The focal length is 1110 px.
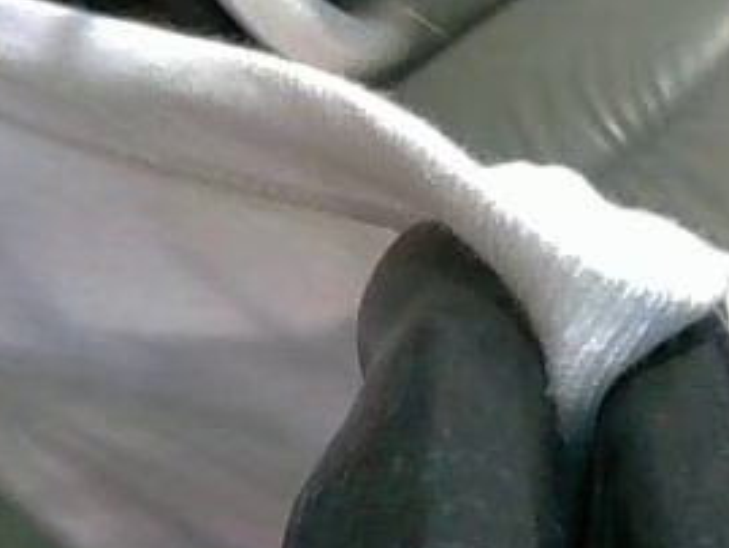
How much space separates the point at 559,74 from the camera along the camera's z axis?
2.986 feet

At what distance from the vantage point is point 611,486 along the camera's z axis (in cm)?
6.5

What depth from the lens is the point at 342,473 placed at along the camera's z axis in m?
0.066

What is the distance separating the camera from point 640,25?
89.2 centimetres

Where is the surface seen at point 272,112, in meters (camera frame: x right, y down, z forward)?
(-0.008, -0.015, 0.101)

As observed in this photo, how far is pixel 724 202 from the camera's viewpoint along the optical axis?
727mm

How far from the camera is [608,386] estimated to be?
6.9cm

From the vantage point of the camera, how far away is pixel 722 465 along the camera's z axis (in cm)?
6.2

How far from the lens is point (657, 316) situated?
0.069 m

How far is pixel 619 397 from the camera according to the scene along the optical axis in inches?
2.66

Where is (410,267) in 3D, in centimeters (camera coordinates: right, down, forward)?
(0.3, 0.0, 8.0)
